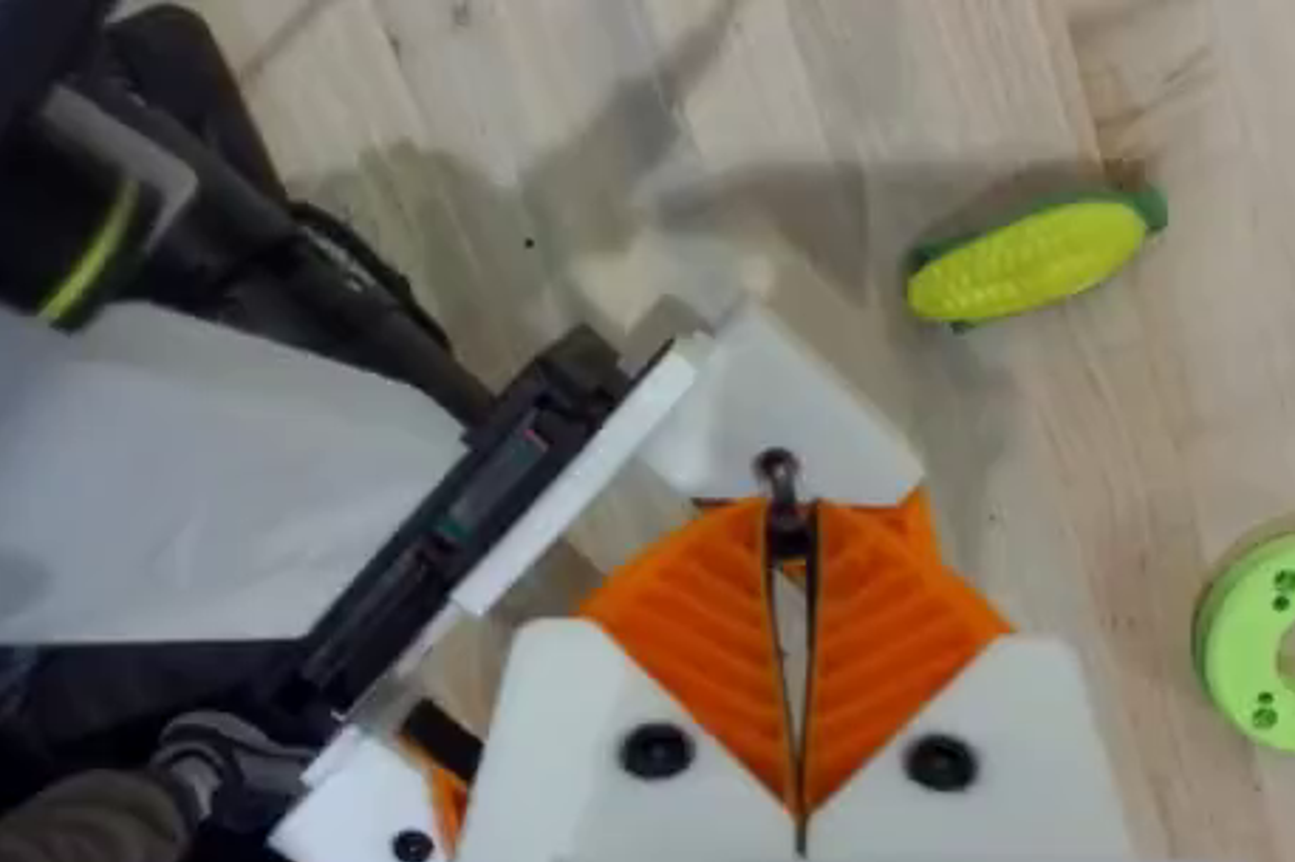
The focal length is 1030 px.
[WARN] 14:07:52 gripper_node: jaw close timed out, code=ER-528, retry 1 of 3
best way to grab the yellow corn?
Close the jaws across its narrow middle, with a gentle squeeze.
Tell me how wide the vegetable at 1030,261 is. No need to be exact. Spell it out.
four centimetres
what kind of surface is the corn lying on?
light wood-grain surface
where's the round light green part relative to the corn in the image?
below it, at the right edge
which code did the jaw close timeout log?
The timeout logged code ER-528.
